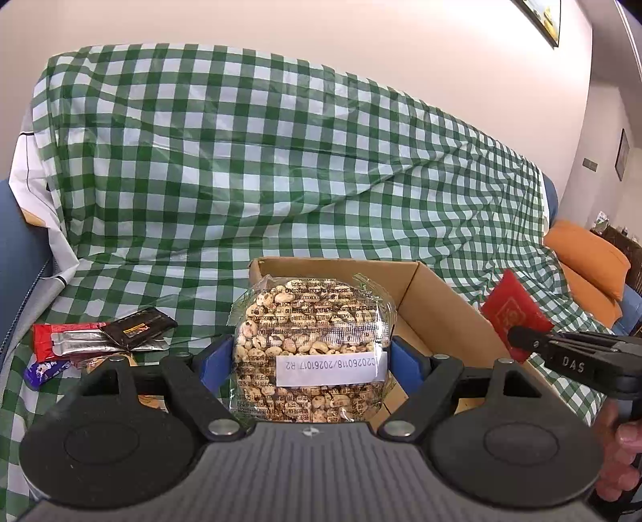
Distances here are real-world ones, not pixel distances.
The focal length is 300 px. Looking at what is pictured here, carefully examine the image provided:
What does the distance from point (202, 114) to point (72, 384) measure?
500mm

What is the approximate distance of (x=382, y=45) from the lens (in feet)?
2.097

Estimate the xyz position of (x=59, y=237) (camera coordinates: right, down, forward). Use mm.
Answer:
(-384, -47, 327)

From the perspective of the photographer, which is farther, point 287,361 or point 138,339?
point 138,339

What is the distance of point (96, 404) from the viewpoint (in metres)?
0.057

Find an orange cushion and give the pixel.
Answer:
[586,261]

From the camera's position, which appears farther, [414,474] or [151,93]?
[151,93]

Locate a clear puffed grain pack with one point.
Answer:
(309, 341)

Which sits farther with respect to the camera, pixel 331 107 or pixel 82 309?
pixel 331 107

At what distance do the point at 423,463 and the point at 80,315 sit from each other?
47.1cm

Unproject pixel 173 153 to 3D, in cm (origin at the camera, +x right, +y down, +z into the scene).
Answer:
(-24.7, -20.2, 46.0)

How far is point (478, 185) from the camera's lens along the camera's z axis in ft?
2.676

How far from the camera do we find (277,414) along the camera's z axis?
11.6cm

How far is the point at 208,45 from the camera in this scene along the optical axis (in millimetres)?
455

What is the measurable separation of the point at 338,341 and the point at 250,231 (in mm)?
484

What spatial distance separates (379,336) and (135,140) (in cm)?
50.7

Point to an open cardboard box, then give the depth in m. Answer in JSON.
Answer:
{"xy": [437, 309], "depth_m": 0.435}

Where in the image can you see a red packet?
(514, 313)

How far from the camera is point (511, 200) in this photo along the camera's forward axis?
91.9 centimetres

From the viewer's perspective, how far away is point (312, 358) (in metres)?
0.116

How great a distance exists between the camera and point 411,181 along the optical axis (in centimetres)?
70.7
